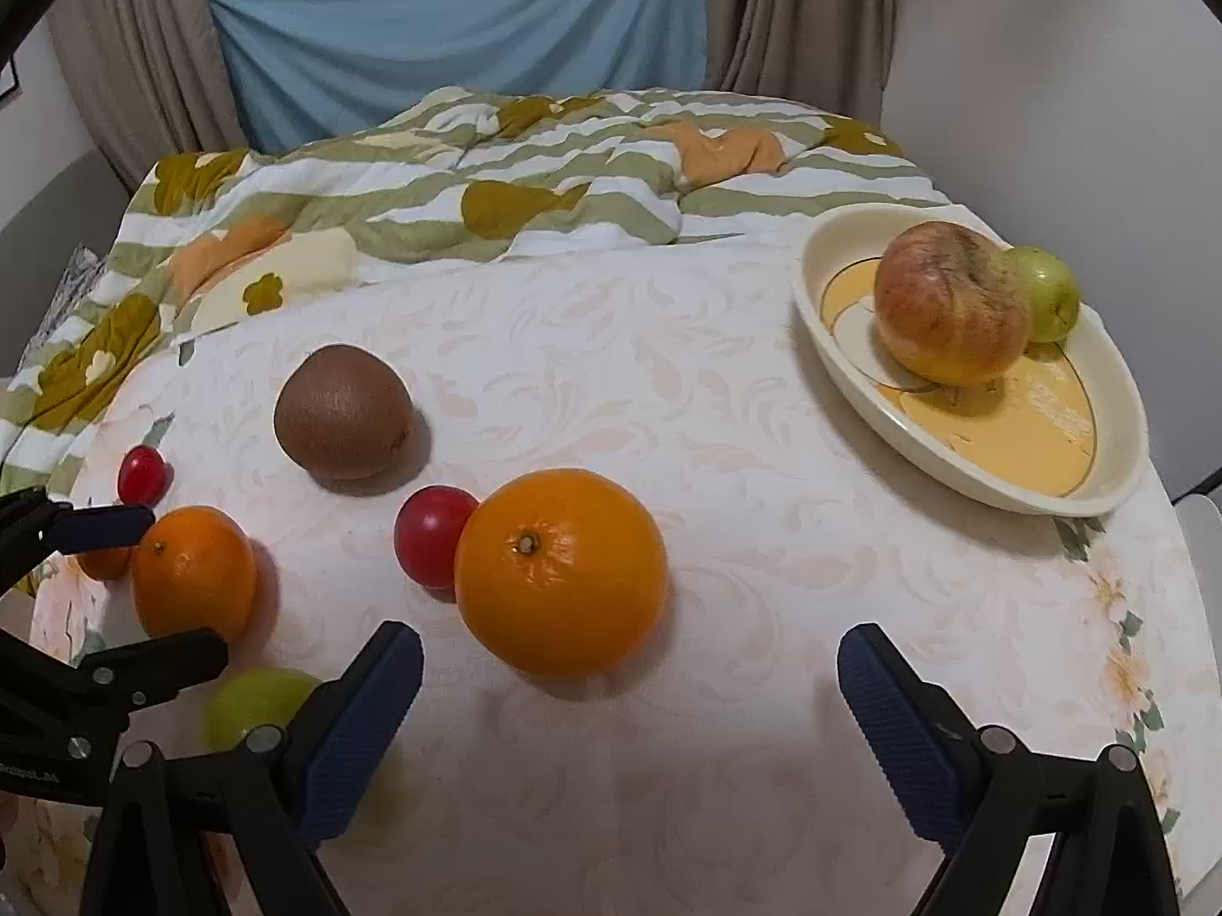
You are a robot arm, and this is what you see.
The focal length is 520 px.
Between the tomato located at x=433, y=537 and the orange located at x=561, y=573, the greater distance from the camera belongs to the tomato.
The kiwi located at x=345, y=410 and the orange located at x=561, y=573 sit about 11 centimetres from each other.
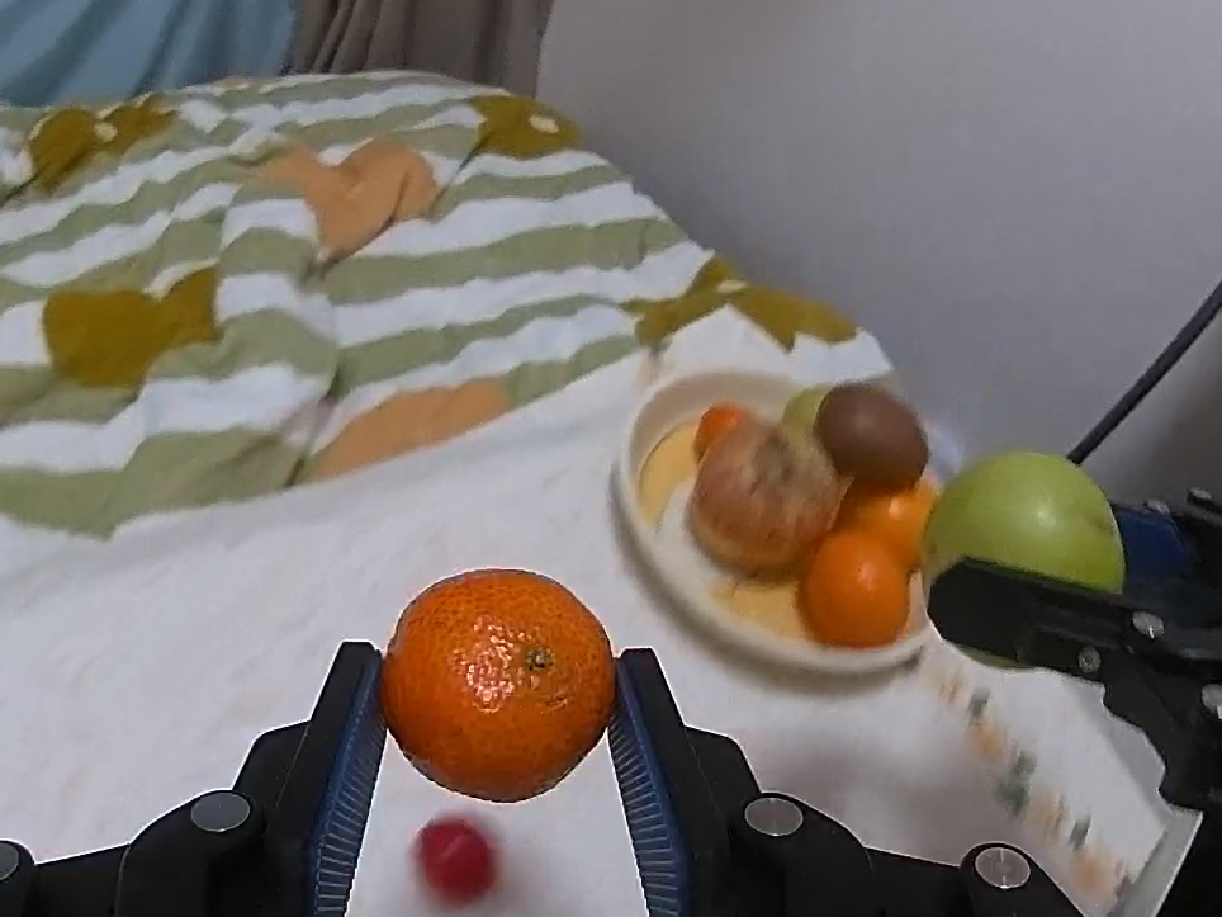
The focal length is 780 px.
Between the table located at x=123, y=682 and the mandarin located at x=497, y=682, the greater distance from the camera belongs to the table.
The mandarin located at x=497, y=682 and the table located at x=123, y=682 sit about 25 centimetres from each other.
